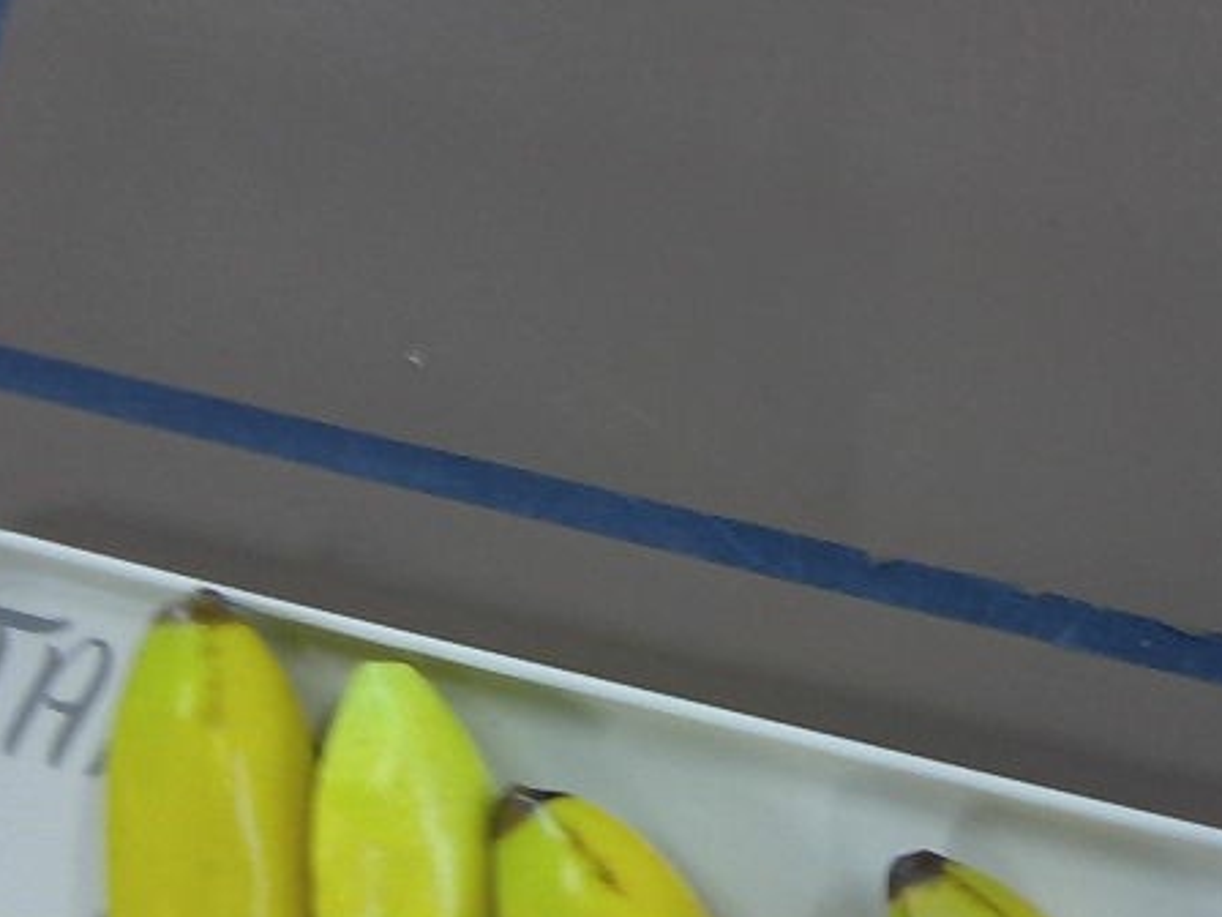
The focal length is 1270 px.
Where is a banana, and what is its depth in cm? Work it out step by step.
Location: (211, 735)
Endpoints: (106, 829), (305, 826)
Apparent span = √((305 - 106)² + (829 - 826)²) = 199 px
True span ≈ 3.7 cm
Depth = focal length × true span / apparent span = 1270 × 3.7 / 199 = 23.6 cm
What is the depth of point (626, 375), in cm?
27.7
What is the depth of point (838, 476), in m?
0.269
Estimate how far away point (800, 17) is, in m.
0.284
